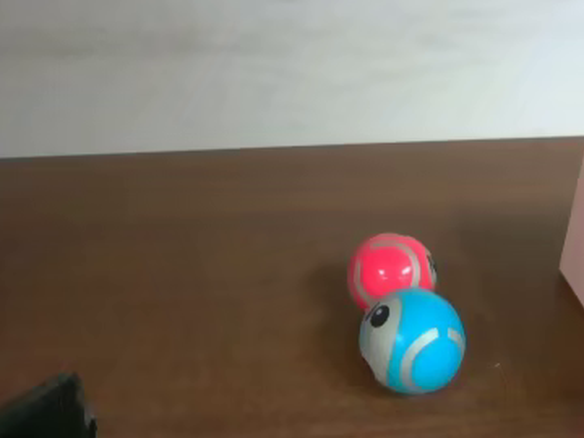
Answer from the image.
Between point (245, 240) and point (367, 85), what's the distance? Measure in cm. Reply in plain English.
Taking depth into account, point (245, 240) and point (367, 85) are 24.7 centimetres apart.
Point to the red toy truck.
I don't see any red toy truck in this image.
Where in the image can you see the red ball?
(391, 265)
